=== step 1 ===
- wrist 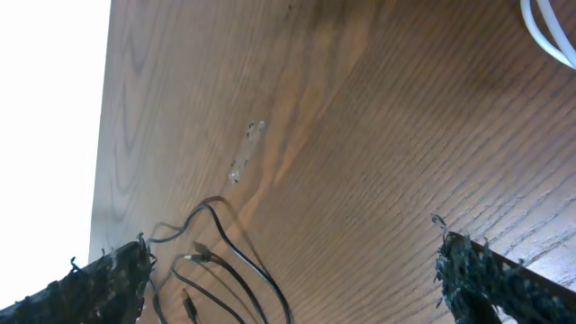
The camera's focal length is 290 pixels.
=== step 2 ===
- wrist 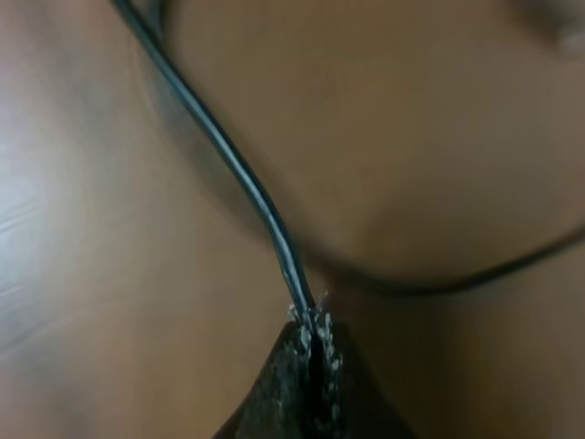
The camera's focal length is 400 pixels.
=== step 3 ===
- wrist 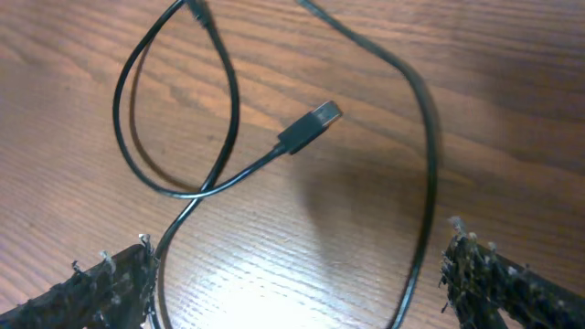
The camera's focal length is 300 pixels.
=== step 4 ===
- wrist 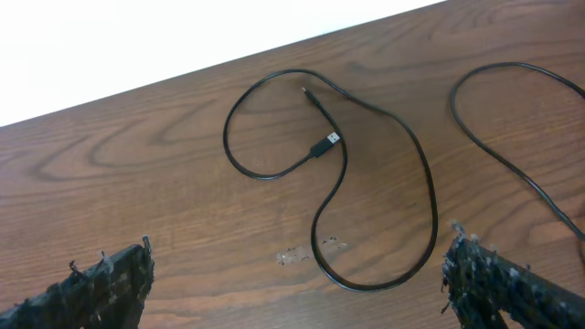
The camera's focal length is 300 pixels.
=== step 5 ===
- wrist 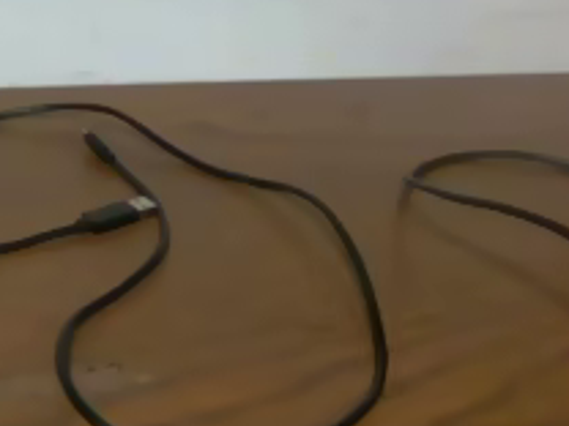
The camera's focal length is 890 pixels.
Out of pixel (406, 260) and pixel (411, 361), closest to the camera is pixel (411, 361).
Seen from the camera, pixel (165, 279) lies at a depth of 0.421 metres.
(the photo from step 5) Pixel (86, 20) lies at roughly 0.584 metres from the camera.
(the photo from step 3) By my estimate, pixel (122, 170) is 0.218 metres from the camera.
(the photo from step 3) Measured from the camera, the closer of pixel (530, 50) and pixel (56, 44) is pixel (530, 50).
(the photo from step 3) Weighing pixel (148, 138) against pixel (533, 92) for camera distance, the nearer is pixel (533, 92).
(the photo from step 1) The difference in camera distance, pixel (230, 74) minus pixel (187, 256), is -0.134 metres.
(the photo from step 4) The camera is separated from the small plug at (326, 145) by 0.377 metres.
